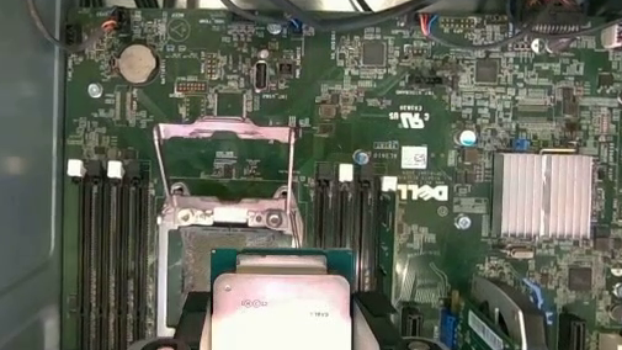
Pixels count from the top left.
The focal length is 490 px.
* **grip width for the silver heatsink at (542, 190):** 0.05 m
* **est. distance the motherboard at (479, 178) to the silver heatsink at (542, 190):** 0.03 m
